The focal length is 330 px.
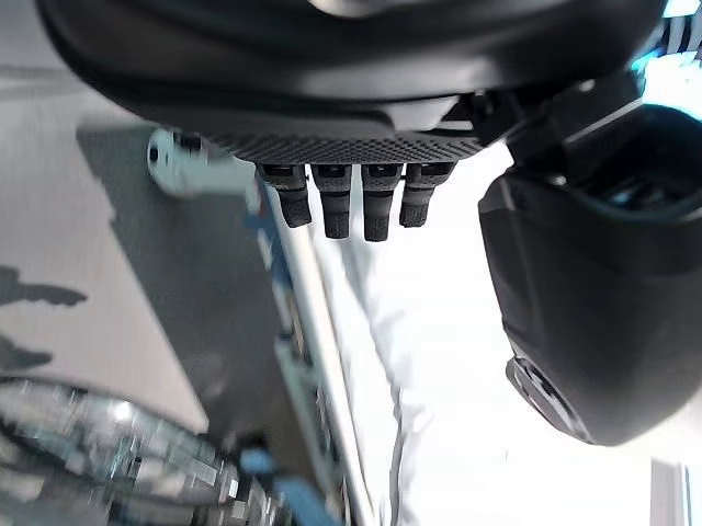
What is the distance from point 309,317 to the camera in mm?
390

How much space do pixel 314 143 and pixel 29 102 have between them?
0.753 m

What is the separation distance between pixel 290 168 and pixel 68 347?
0.742 meters

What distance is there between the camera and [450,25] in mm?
46

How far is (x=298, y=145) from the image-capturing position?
0.072 m

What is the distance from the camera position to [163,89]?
0.051 meters

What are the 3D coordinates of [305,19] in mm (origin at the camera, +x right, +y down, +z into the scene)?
(-8, -35, 45)

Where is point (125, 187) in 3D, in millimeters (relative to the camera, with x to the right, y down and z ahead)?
(-470, -166, 640)

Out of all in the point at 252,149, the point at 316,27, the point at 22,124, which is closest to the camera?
the point at 316,27

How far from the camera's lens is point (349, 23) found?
0.149ft

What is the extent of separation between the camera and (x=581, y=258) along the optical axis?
5.8 cm

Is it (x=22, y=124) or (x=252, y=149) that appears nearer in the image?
(x=252, y=149)

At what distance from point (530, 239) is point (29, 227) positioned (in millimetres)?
777

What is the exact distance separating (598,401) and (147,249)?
79.7cm

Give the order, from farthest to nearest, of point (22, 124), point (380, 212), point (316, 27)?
point (22, 124)
point (380, 212)
point (316, 27)

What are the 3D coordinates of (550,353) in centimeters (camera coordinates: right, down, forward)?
(4.0, 1.8, 7.3)

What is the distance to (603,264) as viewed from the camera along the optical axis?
55mm

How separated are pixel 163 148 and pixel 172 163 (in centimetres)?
4.3

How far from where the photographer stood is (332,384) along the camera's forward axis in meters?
0.413

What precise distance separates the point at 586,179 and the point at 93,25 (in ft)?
0.246

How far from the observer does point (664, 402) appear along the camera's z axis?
65 millimetres

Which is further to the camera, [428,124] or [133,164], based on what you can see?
[133,164]
